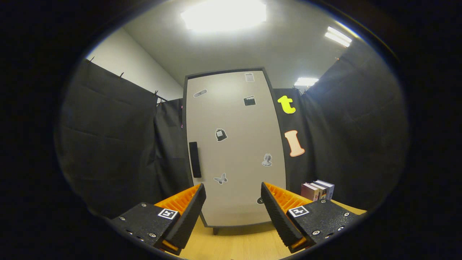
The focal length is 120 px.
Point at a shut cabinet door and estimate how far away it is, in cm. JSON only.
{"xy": [238, 187], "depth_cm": 38.3}
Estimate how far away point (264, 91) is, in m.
0.441
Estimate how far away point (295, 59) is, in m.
1.778
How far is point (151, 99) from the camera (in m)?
1.375
